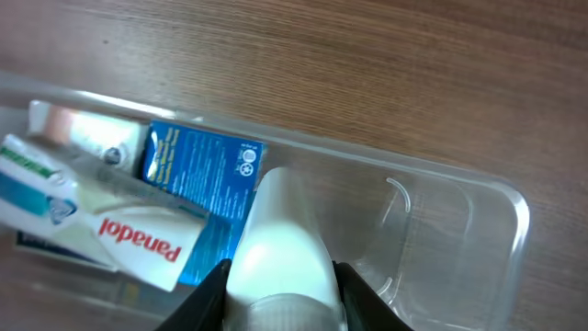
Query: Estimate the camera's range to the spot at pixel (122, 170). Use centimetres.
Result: Approximately 20 cm.
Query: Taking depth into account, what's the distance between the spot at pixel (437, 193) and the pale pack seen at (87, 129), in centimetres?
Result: Best guess: 26 cm.
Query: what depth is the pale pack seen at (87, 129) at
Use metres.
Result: Roughly 0.20 m from the viewpoint.
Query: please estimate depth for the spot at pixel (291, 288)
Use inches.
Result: Roughly 3 in from the viewpoint.
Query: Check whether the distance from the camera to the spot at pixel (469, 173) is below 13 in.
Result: Yep.
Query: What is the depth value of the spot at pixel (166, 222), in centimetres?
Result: I'd say 18 cm.
